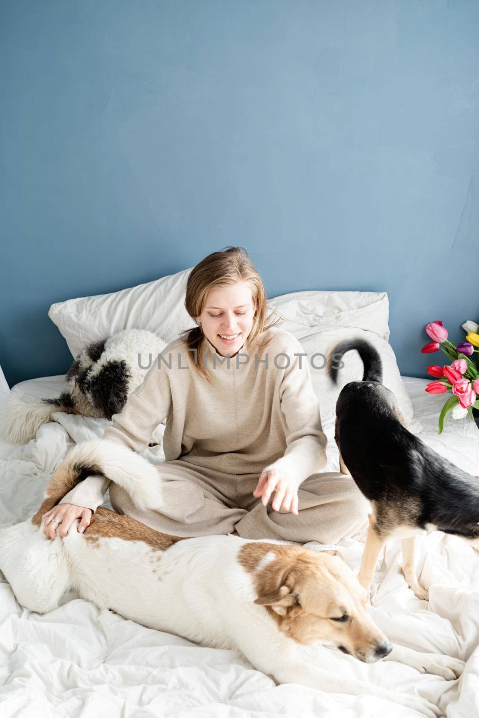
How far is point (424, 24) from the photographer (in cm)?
234

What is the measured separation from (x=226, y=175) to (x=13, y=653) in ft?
7.07

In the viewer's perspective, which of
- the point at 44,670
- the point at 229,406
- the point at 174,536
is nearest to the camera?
the point at 44,670

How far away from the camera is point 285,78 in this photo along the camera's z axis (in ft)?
7.96

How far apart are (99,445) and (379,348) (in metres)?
1.56

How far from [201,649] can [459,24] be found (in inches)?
106

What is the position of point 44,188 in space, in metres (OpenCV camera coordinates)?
(-0.97, -0.85, 2.55)

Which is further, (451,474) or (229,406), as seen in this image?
(229,406)

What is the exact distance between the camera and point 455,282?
106 inches

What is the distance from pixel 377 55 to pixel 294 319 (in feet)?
4.19

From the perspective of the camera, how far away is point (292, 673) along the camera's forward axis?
1087 millimetres

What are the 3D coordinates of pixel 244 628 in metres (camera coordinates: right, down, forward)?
(0.01, 0.59, 1.13)

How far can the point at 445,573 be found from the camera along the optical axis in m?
1.39

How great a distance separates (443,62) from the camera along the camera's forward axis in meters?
2.38

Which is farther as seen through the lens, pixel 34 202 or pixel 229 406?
pixel 34 202

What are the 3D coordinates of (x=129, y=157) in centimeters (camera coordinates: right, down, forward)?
(-54, -99, 252)

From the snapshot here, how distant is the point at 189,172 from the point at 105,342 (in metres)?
0.94

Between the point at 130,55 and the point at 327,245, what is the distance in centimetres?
129

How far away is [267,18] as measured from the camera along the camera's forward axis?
2346mm

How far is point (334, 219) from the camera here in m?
2.64

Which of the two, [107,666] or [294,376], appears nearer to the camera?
[107,666]

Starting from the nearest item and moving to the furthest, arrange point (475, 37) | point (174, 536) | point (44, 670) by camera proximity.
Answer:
point (44, 670)
point (174, 536)
point (475, 37)

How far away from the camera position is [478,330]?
263 centimetres
